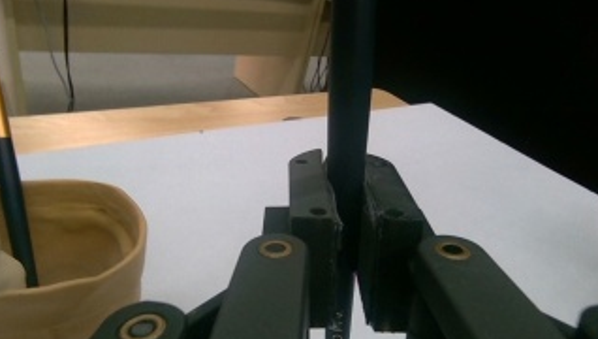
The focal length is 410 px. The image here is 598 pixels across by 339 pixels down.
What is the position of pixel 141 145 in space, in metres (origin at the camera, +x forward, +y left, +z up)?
(0.359, 0.138, 0.021)

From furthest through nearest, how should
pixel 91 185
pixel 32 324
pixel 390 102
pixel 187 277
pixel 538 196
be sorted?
pixel 390 102 → pixel 538 196 → pixel 187 277 → pixel 91 185 → pixel 32 324

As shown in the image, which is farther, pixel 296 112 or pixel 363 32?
pixel 296 112

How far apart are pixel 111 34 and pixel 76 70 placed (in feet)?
2.41

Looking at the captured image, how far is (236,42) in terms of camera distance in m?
1.72

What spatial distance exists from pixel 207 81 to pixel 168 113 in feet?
6.18

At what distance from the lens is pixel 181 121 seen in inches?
17.89

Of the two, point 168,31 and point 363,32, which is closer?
point 363,32

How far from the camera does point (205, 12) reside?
157.8 cm

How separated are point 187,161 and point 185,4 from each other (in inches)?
52.94

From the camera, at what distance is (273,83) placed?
2114 mm

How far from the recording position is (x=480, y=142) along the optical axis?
21.47 inches

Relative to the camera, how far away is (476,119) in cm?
118.7

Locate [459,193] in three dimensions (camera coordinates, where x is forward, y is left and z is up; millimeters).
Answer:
(419, -165, -24)

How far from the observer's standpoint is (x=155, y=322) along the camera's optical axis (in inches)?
2.31

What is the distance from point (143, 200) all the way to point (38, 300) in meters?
0.17

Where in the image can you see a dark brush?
[348,127]

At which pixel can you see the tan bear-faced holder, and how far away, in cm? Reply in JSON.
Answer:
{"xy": [59, 315], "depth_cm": 13.9}

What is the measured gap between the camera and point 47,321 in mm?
138
